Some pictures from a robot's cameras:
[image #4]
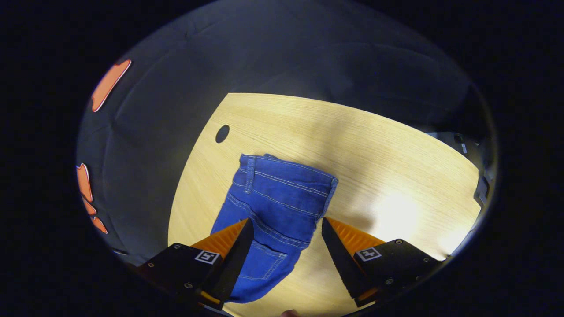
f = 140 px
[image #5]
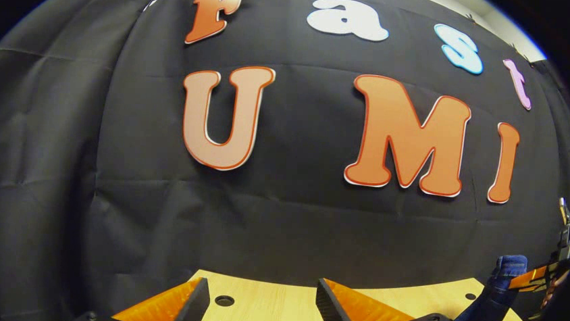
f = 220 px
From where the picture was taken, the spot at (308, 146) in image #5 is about 48.8 cm away.
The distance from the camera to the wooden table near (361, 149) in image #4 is 16.9 cm.
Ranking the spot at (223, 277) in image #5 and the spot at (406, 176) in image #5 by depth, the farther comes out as the spot at (223, 277) in image #5.
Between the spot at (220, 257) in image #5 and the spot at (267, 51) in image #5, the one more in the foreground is the spot at (267, 51) in image #5.
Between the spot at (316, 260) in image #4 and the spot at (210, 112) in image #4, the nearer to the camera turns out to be the spot at (316, 260) in image #4.
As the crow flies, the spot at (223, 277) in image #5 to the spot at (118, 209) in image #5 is 43.1 cm.
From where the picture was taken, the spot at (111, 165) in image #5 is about 49.7 cm away.
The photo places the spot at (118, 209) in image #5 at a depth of 51.4 cm.
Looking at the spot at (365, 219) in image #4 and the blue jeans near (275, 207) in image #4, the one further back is the blue jeans near (275, 207) in image #4.
